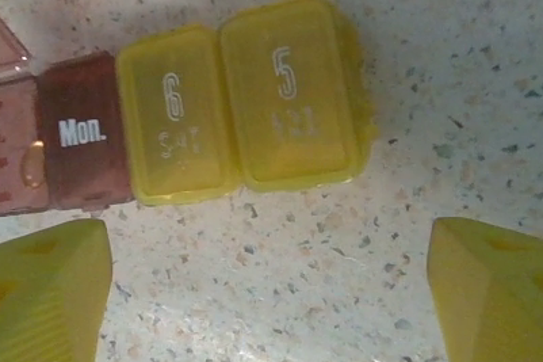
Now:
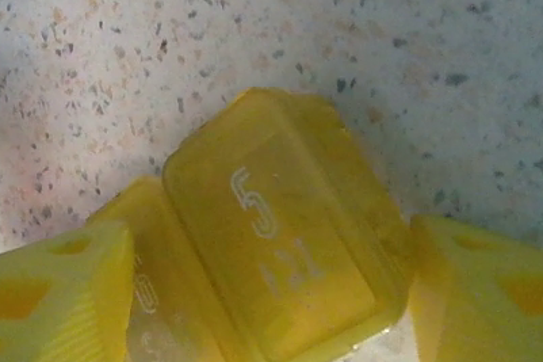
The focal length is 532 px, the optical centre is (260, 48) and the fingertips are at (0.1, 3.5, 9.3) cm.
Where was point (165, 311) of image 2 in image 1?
[186, 122]
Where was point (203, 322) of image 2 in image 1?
[213, 138]
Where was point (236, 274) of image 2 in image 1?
[251, 115]
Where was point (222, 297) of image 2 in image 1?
[235, 126]
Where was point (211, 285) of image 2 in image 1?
[229, 116]
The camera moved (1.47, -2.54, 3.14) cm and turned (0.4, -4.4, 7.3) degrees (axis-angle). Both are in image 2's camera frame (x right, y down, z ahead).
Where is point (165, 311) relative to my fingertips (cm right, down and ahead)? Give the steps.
Same point in image 1: (186, 122)
Lens distortion: small
Without the rotation = (186, 122) rotated by (-0.4, 4.4, -7.3) degrees = (237, 131)
Shift in y = 131 − 311 = -180 px
Pixels from centre = 131 − 48 = 83 px
Depth = (focal length × move down − pixels from centre × move ahead) / shift = (532 × (-2.54) − 83 × 3.14) / (-180) = (-1351.28 − 260.62) / (-180) = -1611.9 / (-180) = 9.0 cm
Right of the camera = (x − centre x) × depth / focal length = (165 − 260) × 9.0 / 532 = -1.6 cm
Down from the camera = (y − centre y) × depth / focal length = (311 − 48) × 9.0 / 532 = 4.4 cm
From the fingertips = (right, down, depth) − fingertips = (-1.6, 4.4, 9.0) − (0.1, 3.5, 9.3) = (-1.7, 0.9, -0.3) cm
Between the fingers? yes
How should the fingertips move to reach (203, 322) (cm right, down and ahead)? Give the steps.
Same point in image 1: (213, 138)
Lens distortion: small
Without the rotation = (213, 138) rotated by (-0.4, 4.4, -7.3) degrees = (266, 144)
Shift in y = 144 − 322 = -178 px
Pixels from centre = 144 − 48 = 96 px
Depth = (focal length × move down − pixels from centre × move ahead) / shift = (532 × (-2.54) − 96 × 3.14) / (-178) = (-1351.28 − 301.44) / (-178) = -1652.72 / (-178) = 9.3 cm
Right of the camera = (x − centre x) × depth / focal length = (203 − 260) × 9.3 / 532 = -1.0 cm
Down from the camera = (y − centre y) × depth / focal length = (322 − 48) × 9.3 / 532 = 4.8 cm
From the fingertips = (right, down, depth) − fingertips = (-1.0, 4.8, 9.3) − (0.1, 3.5, 9.3) = (-1.1, 1.3, 0.0) cm
Between the fingers? maybe
